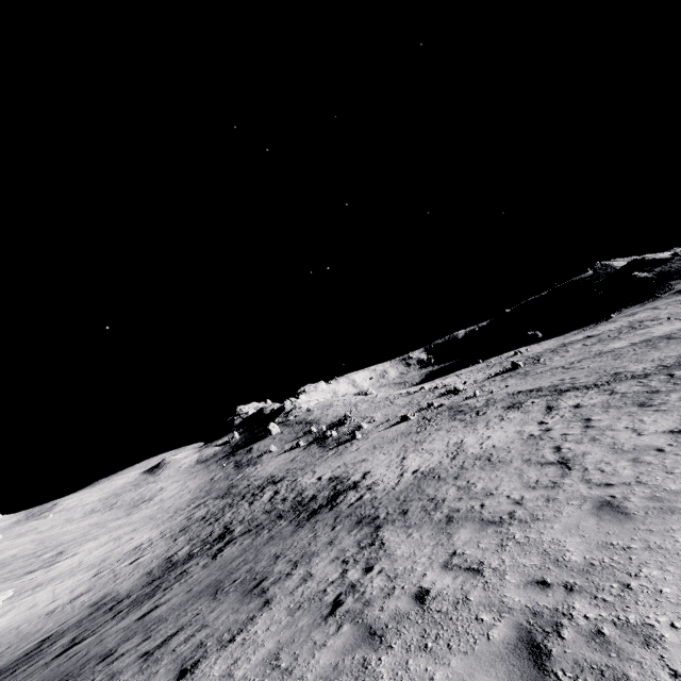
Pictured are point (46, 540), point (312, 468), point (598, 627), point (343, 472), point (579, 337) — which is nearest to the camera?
point (598, 627)

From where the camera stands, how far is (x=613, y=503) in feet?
22.5

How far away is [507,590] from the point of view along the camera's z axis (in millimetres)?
5277

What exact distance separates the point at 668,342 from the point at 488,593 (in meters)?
33.8

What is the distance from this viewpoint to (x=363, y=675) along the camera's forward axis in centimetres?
456

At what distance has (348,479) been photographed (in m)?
23.9

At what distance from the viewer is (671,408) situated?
39.9 feet

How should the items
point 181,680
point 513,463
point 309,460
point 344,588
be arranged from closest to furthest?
point 181,680 < point 344,588 < point 513,463 < point 309,460

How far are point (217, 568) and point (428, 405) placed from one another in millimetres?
38519

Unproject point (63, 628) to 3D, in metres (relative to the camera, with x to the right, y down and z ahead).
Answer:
(-13.36, 13.87, 16.41)

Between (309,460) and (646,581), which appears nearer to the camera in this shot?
(646,581)

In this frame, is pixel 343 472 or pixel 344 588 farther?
pixel 343 472

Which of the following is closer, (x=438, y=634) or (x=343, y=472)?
(x=438, y=634)

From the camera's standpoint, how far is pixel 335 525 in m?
13.4

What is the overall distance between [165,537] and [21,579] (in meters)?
13.0

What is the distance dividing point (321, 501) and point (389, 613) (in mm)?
15109

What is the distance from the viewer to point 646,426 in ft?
36.6

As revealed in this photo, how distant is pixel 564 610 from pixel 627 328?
62.9 m

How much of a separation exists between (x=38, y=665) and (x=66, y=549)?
129 ft

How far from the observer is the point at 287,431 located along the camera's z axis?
79.1m

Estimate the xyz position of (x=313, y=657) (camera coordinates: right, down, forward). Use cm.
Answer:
(-43, 501, 539)

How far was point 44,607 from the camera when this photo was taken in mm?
22172

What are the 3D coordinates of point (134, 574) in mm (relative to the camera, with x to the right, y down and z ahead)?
(-13520, 15337, 22359)
